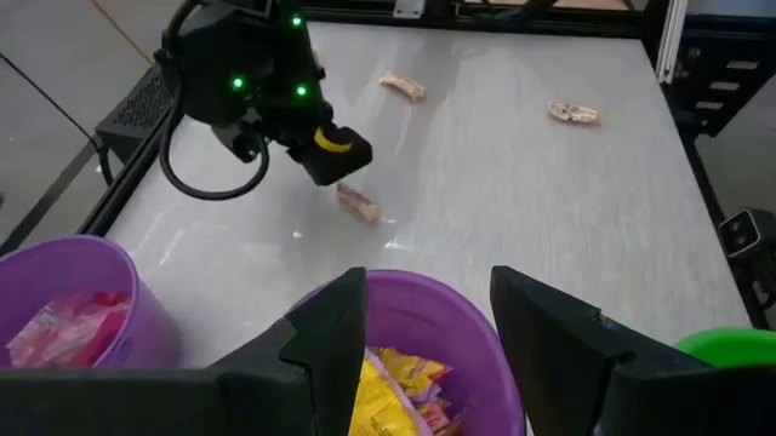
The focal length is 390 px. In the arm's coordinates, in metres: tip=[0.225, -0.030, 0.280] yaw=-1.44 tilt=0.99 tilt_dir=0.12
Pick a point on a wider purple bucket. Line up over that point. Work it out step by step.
Wider purple bucket: pixel (81, 264)
Where the gripper would land: (401, 419)
Offset right in the picture ≈ -0.284 m
Offset up in the picture ≈ 0.127 m
Picture right, in the arm's axes = (cos(yaw), sin(yaw)) = (cos(-1.44), sin(-1.44)) = (0.130, -0.991)
Picture up, in the arm's axes = (-sin(yaw), cos(yaw)) = (0.991, 0.130)
Move = offset right * picture right + offset up * picture up = -0.284 * (0.130, -0.991) + 0.127 * (0.991, 0.130) = (0.089, 0.298) m
Target = tip + move = (0.225, -0.030) + (0.089, 0.298) = (0.314, 0.268) m
Distance to move = sqrt(0.089^2 + 0.298^2) = 0.311 m
Lined up before the move (within 0.02 m)? 0.311 >= 0.02, so no
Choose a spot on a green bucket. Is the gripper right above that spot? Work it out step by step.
Green bucket: pixel (731, 345)
Where the gripper would land: (401, 419)
Offset right in the picture ≈ 0.213 m
Offset up in the picture ≈ 0.038 m
Picture right, in the arm's axes = (cos(yaw), sin(yaw)) = (cos(-1.44), sin(-1.44)) = (0.130, -0.991)
Picture up, in the arm's axes = (-sin(yaw), cos(yaw)) = (0.991, 0.130)
Move = offset right * picture right + offset up * picture up = 0.213 * (0.130, -0.991) + 0.038 * (0.991, 0.130) = (0.065, -0.206) m
Target = tip + move = (0.225, -0.030) + (0.065, -0.206) = (0.290, -0.236) m
Distance to move = sqrt(0.065^2 + (-0.206)^2) = 0.216 m
Lined up (within 0.02 m)? 0.216 >= 0.02, so no
